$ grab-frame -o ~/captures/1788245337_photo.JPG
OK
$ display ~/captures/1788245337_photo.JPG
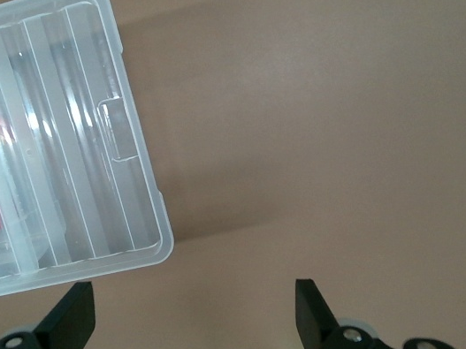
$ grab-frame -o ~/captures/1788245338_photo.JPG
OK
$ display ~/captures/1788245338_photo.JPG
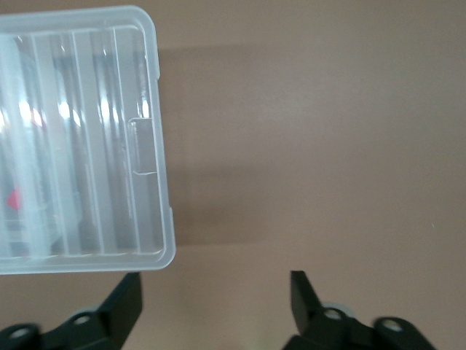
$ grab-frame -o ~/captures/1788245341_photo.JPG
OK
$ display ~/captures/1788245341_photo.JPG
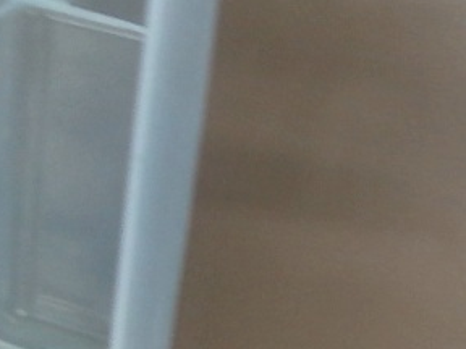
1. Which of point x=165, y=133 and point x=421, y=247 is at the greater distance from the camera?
point x=421, y=247
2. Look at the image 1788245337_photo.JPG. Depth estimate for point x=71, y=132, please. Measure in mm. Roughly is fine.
599 millimetres
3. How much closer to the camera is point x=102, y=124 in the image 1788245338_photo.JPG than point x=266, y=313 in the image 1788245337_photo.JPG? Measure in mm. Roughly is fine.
137 millimetres
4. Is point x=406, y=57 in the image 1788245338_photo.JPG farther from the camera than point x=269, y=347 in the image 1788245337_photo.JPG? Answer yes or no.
no
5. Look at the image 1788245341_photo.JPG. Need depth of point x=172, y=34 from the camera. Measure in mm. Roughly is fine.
237 millimetres
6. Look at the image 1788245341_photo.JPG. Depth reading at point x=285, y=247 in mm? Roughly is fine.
334 millimetres
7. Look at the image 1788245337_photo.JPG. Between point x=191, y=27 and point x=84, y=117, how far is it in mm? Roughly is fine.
249 millimetres
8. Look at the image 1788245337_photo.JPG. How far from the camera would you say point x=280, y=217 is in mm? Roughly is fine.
659 millimetres
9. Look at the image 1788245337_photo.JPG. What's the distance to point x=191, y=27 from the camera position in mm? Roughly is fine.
599 millimetres
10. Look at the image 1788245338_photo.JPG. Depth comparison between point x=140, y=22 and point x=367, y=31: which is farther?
point x=367, y=31
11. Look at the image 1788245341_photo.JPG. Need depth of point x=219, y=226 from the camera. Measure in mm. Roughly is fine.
344 millimetres
